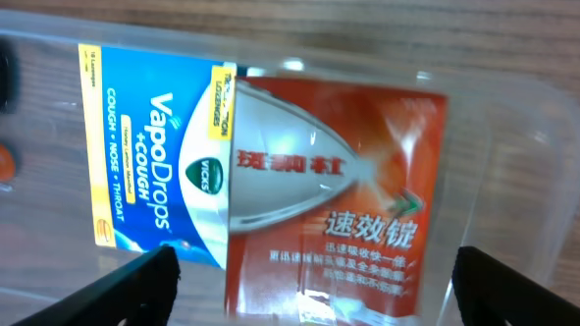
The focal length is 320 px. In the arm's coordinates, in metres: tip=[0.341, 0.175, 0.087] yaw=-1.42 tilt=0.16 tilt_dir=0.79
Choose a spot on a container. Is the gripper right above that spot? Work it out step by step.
Container: at (517, 155)
Going straight down, the gripper lands at: (315, 234)
Offset right in the picture: about 0.103 m
Offset up in the picture: about 0.007 m
Picture right, in the arm's axes = (cos(yaw), sin(yaw)) = (cos(-1.42), sin(-1.42)) = (0.150, -0.989)
Picture up, in the arm's axes = (-sin(yaw), cos(yaw)) = (0.989, 0.150)
Move = offset right * picture right + offset up * picture up = 0.103 * (0.150, -0.989) + 0.007 * (0.989, 0.150) = (0.022, -0.101) m
Goal = tip + move = (0.341, 0.175) + (0.022, -0.101) = (0.363, 0.074) m
Distance to move = sqrt(0.022^2 + (-0.101)^2) = 0.103 m
Lined up (within 0.02 m)? 0.103 >= 0.02, so no
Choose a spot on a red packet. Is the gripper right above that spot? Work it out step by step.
Red packet: at (337, 153)
Going straight down, the gripper lands at: (315, 234)
Offset right in the picture: about 0.006 m
Offset up in the picture: about 0.028 m
Picture right, in the arm's axes = (cos(yaw), sin(yaw)) = (cos(-1.42), sin(-1.42)) = (0.150, -0.989)
Picture up, in the arm's axes = (-sin(yaw), cos(yaw)) = (0.989, 0.150)
Move = offset right * picture right + offset up * picture up = 0.006 * (0.150, -0.989) + 0.028 * (0.989, 0.150) = (0.029, -0.002) m
Goal = tip + move = (0.341, 0.175) + (0.029, -0.002) = (0.370, 0.173) m
Distance to move = sqrt(0.029^2 + (-0.002)^2) = 0.029 m
Lined up (within 0.02 m)? 0.029 >= 0.02, so no
